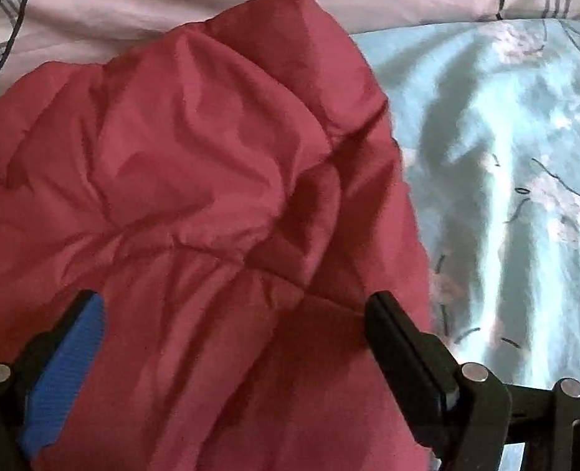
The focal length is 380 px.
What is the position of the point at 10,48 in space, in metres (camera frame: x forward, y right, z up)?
(0.261, -0.262, 0.174)

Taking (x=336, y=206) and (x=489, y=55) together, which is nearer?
(x=336, y=206)

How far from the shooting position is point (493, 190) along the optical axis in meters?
0.214

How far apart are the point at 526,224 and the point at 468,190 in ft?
0.144

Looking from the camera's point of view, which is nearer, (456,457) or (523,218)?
(456,457)

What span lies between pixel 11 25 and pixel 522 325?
0.452 metres

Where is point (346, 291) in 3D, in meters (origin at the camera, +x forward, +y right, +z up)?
(0.129, 0.019, -0.019)

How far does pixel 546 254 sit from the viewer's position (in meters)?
0.192

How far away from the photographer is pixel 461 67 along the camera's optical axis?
249 millimetres

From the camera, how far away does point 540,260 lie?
7.51 inches

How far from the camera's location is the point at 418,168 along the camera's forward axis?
24.0cm

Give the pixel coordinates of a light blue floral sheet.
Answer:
(566,200)

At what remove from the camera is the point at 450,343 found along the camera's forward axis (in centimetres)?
17.9

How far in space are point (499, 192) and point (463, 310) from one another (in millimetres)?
80

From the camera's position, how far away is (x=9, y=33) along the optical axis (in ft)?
0.819

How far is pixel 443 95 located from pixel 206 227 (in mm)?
199

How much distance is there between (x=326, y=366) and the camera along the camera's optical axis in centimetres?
11.4

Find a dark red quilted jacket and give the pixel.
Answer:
(161, 169)

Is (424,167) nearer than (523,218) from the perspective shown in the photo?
No
